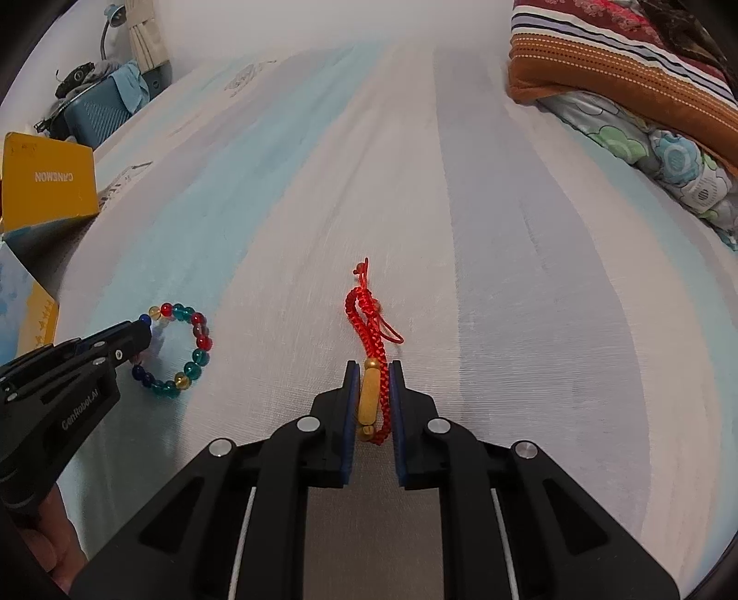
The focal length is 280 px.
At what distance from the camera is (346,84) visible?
46.0cm

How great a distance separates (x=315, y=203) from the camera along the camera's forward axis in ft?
0.74

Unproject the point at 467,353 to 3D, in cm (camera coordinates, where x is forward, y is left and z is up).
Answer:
(14.9, -5.0, -2.9)

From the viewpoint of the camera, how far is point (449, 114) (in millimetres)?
374

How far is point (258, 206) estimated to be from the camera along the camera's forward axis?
0.747 feet

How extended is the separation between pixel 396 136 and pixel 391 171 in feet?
0.30

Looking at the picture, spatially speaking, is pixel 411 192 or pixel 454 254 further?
pixel 411 192

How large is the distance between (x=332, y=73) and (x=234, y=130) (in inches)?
13.39

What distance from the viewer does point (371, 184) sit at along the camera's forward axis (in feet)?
0.80

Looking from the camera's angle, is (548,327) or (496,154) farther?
(496,154)

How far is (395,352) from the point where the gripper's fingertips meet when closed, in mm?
24

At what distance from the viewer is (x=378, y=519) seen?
10.3 centimetres

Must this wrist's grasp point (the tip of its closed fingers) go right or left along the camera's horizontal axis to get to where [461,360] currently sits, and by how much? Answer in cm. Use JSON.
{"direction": "right", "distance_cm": 4.5}

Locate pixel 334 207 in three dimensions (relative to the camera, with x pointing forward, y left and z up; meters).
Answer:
(0.223, 0.034, 0.077)

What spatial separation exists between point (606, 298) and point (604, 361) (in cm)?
5.9

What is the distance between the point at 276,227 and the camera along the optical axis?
0.686 feet

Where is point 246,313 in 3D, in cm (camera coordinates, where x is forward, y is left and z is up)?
(16.3, 8.0, -0.8)

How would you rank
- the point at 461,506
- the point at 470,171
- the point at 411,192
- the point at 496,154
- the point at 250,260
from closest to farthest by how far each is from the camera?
the point at 461,506
the point at 250,260
the point at 411,192
the point at 470,171
the point at 496,154

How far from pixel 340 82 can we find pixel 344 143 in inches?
13.02

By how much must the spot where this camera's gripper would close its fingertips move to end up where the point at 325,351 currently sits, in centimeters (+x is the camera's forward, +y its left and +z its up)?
(2.1, 2.9, 0.9)

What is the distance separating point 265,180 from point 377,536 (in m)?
0.30

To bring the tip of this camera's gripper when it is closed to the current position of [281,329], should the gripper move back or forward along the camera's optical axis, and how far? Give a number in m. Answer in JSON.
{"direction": "forward", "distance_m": 0.028}

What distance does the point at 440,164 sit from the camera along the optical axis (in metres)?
0.27

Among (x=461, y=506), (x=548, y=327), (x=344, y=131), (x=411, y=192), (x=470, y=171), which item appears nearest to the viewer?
(x=461, y=506)

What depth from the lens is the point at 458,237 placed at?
0.665 feet

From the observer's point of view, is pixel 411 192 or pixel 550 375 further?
pixel 411 192

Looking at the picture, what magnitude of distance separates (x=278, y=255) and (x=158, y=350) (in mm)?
109
